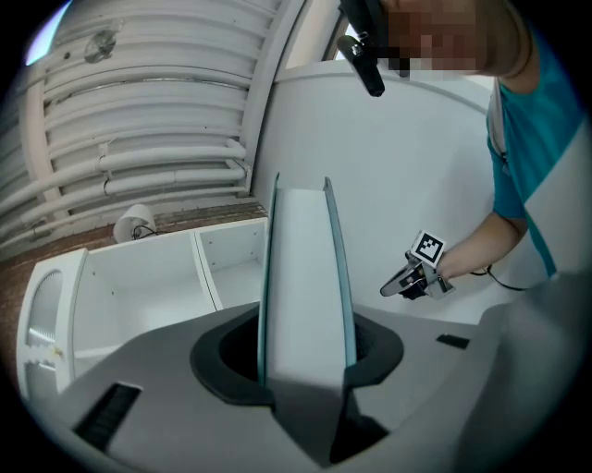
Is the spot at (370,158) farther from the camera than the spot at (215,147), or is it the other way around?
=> the spot at (215,147)
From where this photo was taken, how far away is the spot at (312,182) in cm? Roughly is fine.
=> Roughly 78 cm.
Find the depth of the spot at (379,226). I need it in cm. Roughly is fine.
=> Estimated at 54 cm.
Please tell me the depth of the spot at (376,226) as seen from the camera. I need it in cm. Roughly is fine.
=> 56 cm.
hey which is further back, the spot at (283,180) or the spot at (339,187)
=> the spot at (283,180)
